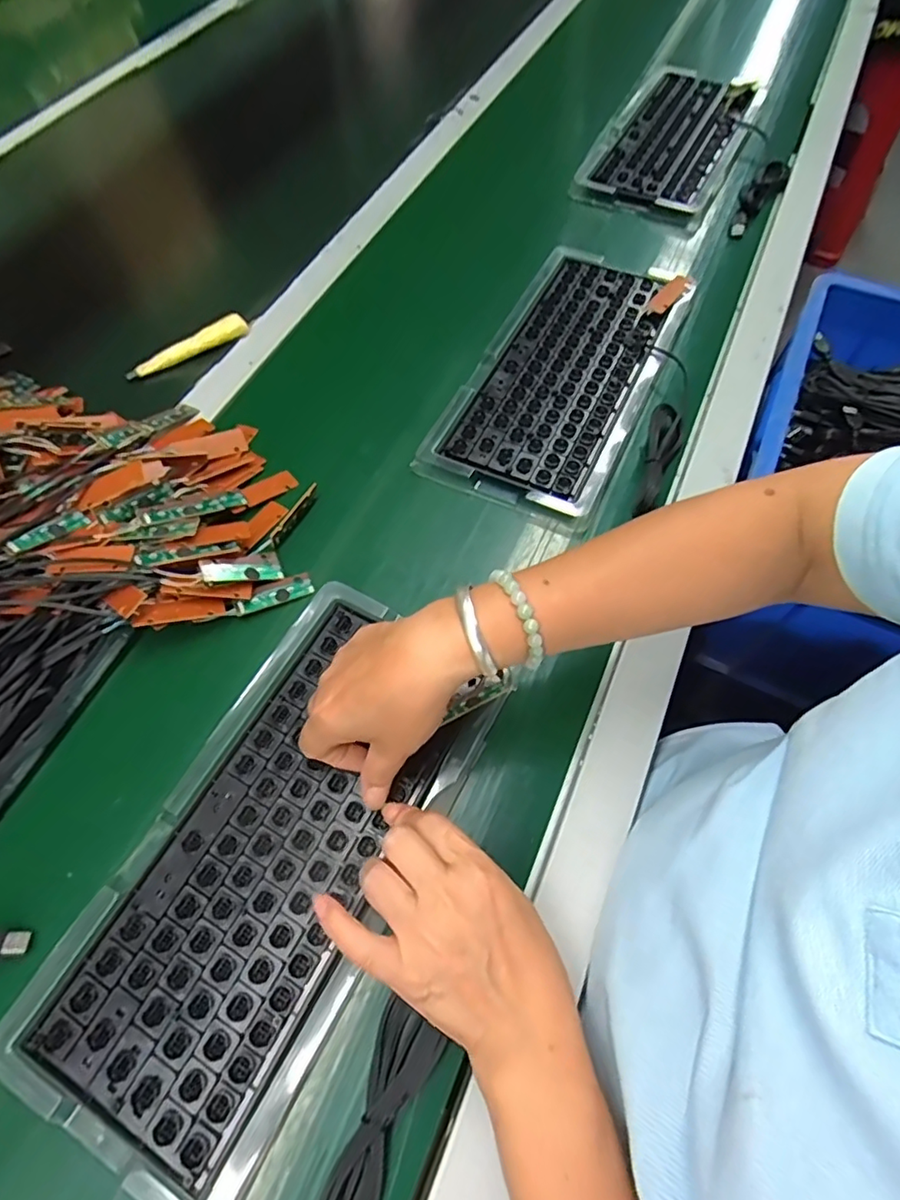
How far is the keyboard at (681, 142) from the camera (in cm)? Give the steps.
Endpoints: (589, 192), (755, 87)
Physical size ≈ 24.7 cm
Size in pixels = sqrt((755 - 589)^2 + (192 - 87)^2) = 196 px
Focal length ≈ 570 px
Depth = focal length * physical size / size in pixels = 570 * 24.7 / 196 = 71.8 cm
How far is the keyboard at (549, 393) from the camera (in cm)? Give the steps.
Endpoints: (620, 270), (510, 488)
Physical size ≈ 22.6 cm
Size in pixels = sqrt((620 - 510)^2 + (488 - 270)^2) = 244 px
Depth = focal length * physical size / size in pixels = 570 * 22.6 / 244 = 52.8 cm
